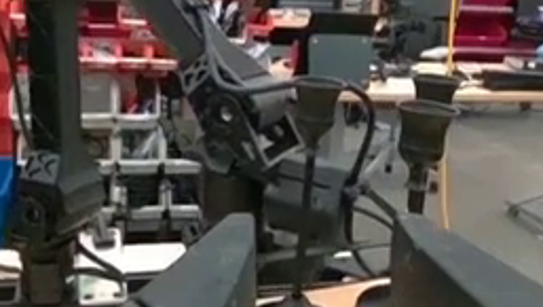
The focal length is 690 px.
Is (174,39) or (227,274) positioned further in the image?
(174,39)

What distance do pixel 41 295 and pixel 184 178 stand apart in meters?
1.738

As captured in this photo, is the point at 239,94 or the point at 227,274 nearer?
the point at 227,274

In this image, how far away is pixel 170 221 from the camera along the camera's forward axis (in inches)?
95.89

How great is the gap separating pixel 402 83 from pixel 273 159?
82.42 inches

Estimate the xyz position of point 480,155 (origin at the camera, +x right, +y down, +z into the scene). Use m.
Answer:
(1.356, 0.010, 4.488)

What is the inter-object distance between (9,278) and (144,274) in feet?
0.495

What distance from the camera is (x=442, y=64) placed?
9.712 feet

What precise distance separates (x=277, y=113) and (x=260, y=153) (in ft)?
0.149

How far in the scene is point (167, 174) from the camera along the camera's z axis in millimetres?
2403

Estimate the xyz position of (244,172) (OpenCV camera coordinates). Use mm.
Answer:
(-23, 15, 554)

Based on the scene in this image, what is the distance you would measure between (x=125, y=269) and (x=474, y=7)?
16.006 feet

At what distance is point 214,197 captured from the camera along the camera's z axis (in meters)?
0.570

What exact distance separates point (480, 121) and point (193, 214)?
3440 mm

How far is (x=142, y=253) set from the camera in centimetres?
86.7

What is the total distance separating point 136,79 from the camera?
2.356 m

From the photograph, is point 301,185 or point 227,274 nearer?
point 227,274

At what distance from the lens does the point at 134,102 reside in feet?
7.754

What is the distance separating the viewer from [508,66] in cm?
286.2

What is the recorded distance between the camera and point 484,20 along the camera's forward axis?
17.128 ft

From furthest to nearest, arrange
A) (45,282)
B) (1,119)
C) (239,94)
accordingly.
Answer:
(1,119), (45,282), (239,94)

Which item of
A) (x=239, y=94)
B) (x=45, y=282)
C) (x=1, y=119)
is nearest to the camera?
(x=239, y=94)

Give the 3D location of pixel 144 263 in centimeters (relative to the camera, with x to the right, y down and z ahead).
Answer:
(-15.5, 13.2, 83.0)
